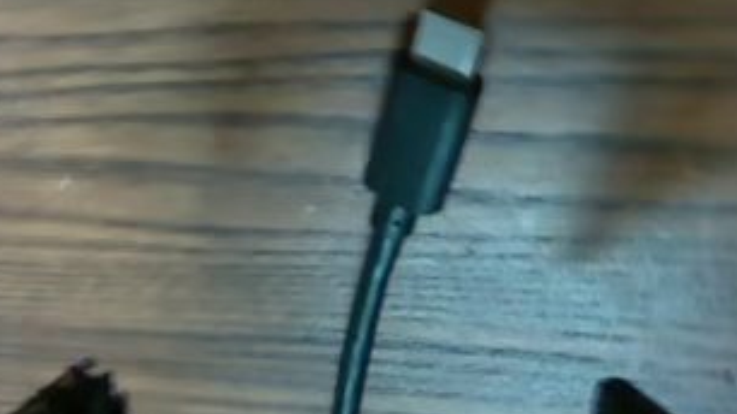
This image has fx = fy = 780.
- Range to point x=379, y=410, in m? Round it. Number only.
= 0.14
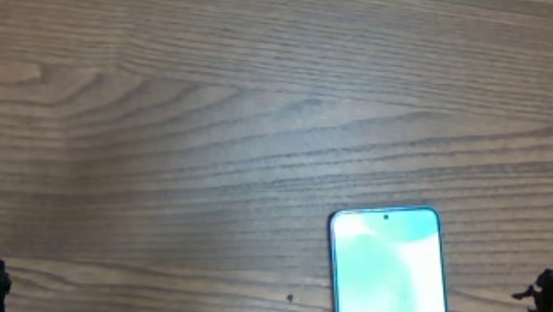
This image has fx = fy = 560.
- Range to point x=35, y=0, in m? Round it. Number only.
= 0.36
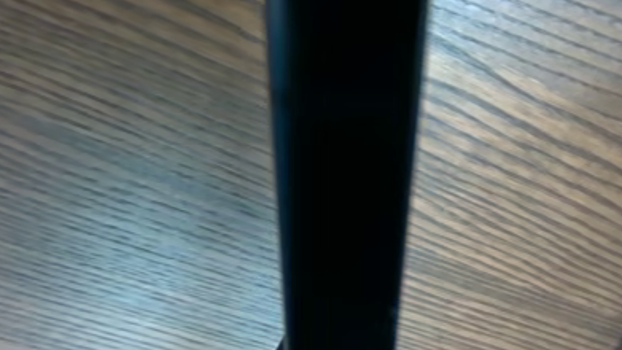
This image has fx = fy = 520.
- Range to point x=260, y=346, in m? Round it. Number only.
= 0.21
